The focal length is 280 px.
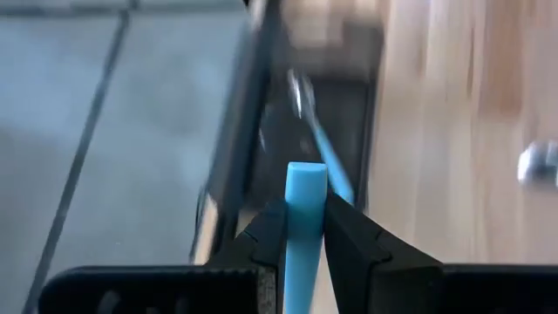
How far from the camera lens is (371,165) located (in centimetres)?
29.8

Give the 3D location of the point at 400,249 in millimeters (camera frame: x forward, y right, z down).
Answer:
(65, 27, 21)

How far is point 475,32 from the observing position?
0.992 ft

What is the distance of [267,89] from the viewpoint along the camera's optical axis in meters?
0.34

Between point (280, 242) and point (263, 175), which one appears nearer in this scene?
point (280, 242)

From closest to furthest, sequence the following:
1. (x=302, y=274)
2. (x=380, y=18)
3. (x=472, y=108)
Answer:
(x=302, y=274) < (x=472, y=108) < (x=380, y=18)

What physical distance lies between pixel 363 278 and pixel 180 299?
0.04 m

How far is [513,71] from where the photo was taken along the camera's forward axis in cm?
28.4

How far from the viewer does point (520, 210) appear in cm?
25.5

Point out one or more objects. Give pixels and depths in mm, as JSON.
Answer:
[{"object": "light blue handle", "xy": [305, 187], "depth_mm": 98}]

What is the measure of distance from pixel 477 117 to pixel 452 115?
0.02 metres

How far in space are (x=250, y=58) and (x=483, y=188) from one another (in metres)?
0.27

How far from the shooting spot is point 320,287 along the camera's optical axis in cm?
28.4

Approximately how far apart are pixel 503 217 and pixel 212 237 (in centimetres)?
28.7

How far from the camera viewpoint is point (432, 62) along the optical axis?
307 millimetres

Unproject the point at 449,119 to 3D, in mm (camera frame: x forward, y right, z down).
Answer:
(289, 174, -42)

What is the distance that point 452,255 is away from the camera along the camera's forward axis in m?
0.26

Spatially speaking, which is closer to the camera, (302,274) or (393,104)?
(302,274)
